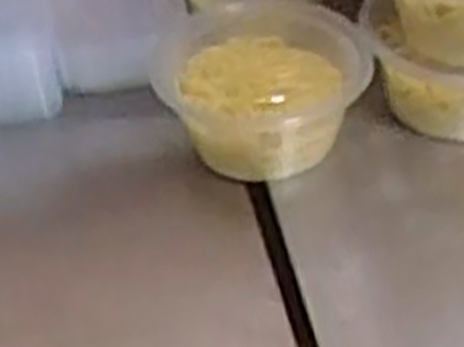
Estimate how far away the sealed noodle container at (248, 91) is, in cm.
92.2
